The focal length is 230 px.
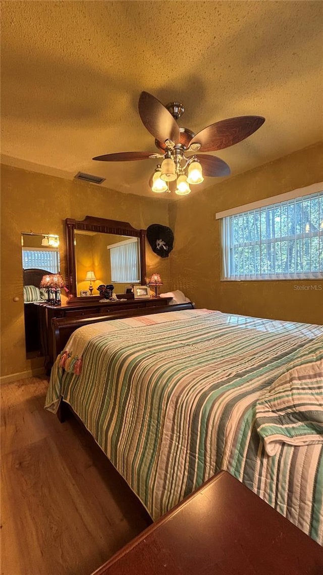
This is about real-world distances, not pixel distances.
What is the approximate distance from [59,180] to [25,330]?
191 cm

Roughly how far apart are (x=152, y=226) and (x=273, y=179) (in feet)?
5.91

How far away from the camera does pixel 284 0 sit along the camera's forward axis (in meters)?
1.17

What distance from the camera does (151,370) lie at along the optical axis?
1.08 m

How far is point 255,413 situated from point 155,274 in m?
3.09

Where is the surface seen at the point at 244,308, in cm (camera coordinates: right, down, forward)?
(108, 28, 305)

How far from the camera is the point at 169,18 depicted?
123 cm

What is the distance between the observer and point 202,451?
81 centimetres

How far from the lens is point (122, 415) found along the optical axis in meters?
1.17

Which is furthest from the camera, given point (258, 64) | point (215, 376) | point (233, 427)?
point (258, 64)

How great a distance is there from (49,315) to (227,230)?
2477 millimetres

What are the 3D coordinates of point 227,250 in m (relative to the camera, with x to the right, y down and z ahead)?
(0.90, -0.50, 3.20)

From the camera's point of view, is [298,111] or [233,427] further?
[298,111]

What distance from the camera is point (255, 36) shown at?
133cm

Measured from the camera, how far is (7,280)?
2684mm

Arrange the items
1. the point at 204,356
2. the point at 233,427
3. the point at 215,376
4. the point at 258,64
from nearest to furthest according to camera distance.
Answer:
the point at 233,427 < the point at 215,376 < the point at 204,356 < the point at 258,64

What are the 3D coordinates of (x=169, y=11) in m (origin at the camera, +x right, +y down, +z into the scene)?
(0.04, -1.41, 1.20)

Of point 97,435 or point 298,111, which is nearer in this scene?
point 97,435

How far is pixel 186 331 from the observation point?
1732 mm

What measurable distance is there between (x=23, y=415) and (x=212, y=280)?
8.74 ft

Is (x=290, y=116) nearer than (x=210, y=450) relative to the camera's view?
No

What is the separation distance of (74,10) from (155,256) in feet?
9.36

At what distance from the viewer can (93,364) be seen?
1473 mm
